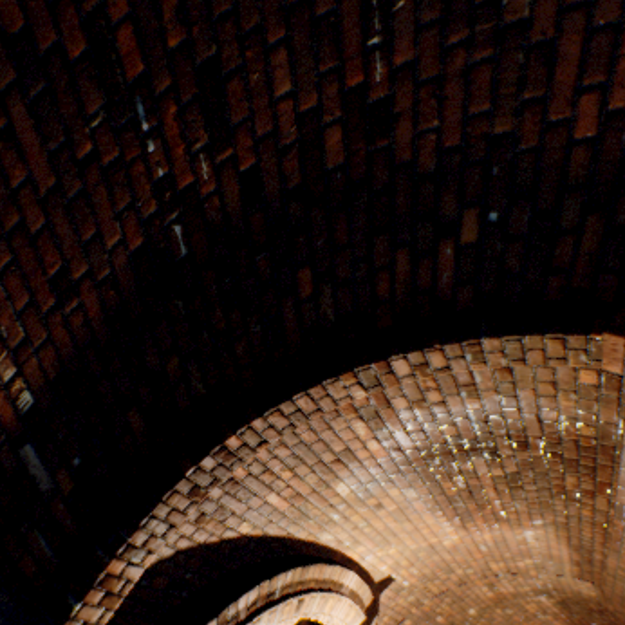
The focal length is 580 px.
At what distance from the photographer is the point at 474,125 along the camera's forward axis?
91.6 inches

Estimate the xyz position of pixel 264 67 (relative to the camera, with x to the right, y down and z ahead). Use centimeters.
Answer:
(-18, -87, 225)

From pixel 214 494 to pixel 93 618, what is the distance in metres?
0.92

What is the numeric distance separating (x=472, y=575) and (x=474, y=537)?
60.8 inches

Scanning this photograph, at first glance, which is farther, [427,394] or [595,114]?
[427,394]

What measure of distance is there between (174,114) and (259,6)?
0.46 metres

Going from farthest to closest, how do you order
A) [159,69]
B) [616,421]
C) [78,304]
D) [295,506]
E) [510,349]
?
[295,506] > [616,421] > [510,349] > [78,304] > [159,69]

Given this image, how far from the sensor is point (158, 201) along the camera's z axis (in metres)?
2.36

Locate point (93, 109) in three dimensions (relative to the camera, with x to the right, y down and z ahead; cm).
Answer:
(-79, -71, 213)

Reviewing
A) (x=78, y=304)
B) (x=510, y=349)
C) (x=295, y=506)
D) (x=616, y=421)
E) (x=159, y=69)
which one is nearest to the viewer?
(x=159, y=69)

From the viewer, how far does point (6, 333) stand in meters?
2.20

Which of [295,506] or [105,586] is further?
[295,506]

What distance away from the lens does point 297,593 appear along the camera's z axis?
408 cm

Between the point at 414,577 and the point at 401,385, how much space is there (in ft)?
12.6

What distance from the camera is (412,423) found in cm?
344

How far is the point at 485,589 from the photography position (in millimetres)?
7085

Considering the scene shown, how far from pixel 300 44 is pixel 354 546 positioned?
153 inches

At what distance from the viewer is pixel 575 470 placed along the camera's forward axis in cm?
378

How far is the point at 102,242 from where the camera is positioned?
2.33m

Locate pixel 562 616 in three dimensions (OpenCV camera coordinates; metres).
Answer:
(3.48, 4.27, 7.80)

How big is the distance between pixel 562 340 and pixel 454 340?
436 mm

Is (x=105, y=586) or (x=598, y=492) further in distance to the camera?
(x=598, y=492)

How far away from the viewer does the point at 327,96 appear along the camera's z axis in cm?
232
